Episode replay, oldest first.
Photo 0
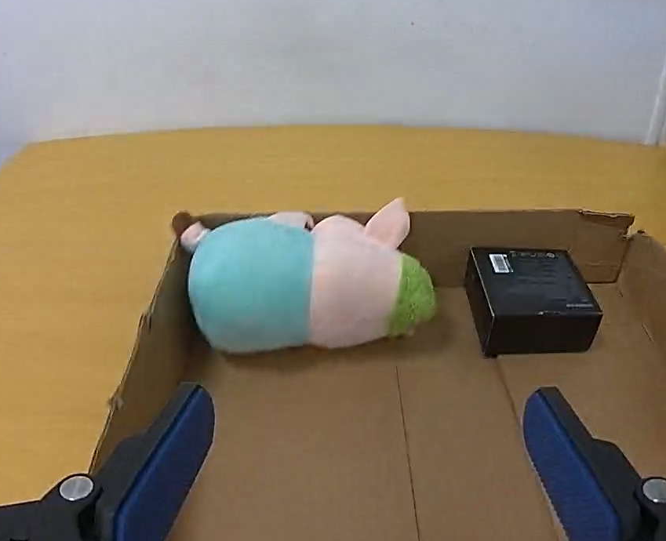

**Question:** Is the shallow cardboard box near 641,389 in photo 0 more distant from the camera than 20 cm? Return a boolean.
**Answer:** true

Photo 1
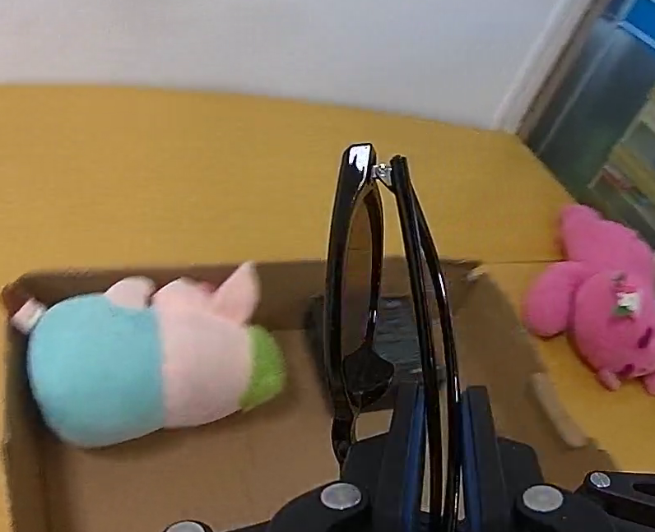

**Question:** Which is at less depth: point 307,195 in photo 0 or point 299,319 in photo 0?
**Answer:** Comparing how far point 307,195 in photo 0 and point 299,319 in photo 0 are from the camera, the nearer is point 299,319 in photo 0.

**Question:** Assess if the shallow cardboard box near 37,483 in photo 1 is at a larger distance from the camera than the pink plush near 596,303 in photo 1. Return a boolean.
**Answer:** false

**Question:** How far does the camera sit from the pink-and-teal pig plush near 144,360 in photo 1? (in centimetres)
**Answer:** Along the camera's viewing axis, the pink-and-teal pig plush near 144,360 in photo 1 is 30.1 cm out.

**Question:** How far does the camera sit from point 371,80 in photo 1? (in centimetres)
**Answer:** Point 371,80 in photo 1 is at a depth of 84.5 cm.

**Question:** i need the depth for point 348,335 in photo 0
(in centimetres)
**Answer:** Seen from the camera, point 348,335 in photo 0 lies at a depth of 35.9 cm.

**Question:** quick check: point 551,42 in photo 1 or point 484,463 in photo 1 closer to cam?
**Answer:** Out of point 551,42 in photo 1 and point 484,463 in photo 1, closest to the camera is point 484,463 in photo 1.

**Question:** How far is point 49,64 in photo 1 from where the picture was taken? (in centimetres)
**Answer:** Point 49,64 in photo 1 lies at roughly 62.6 cm from the camera.

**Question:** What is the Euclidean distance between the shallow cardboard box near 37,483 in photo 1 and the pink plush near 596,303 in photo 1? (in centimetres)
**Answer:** The pink plush near 596,303 in photo 1 lies at a distance from the shallow cardboard box near 37,483 in photo 1 of about 58.4 cm.

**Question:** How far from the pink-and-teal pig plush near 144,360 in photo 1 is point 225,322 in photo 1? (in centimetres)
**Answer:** Between point 225,322 in photo 1 and the pink-and-teal pig plush near 144,360 in photo 1, the distance is 6.5 cm.

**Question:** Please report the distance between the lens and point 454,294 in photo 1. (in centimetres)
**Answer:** Along the camera's viewing axis, point 454,294 in photo 1 is 52.1 cm out.

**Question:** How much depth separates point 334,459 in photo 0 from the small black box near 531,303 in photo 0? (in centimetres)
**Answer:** Along the optical axis, the small black box near 531,303 in photo 0 lies beyond point 334,459 in photo 0 by 5.9 cm.

